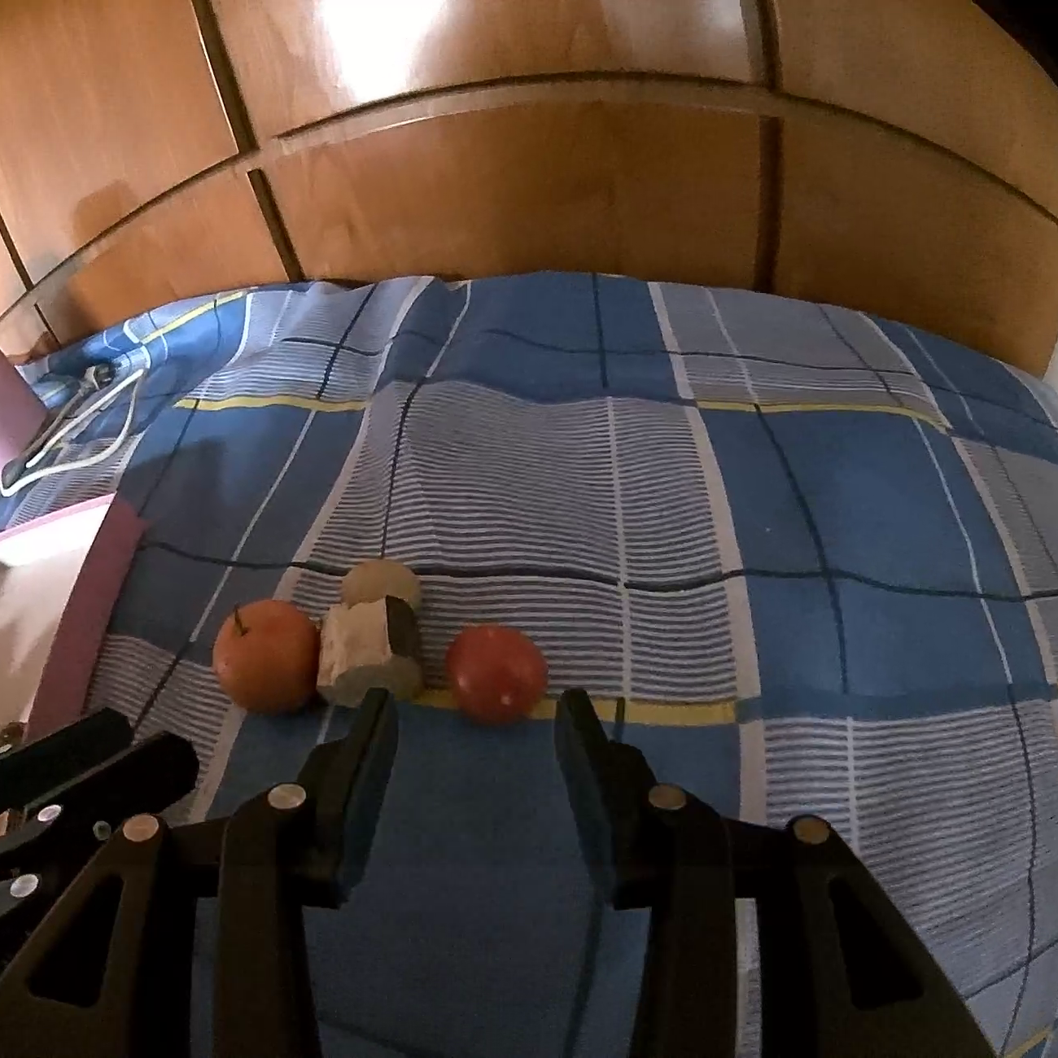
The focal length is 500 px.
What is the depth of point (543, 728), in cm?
14.3
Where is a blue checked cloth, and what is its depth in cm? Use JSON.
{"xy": [841, 553], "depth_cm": 15.0}
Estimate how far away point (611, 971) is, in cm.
9.4
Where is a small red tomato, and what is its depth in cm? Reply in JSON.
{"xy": [496, 670], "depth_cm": 13.7}
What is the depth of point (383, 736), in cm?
10.0
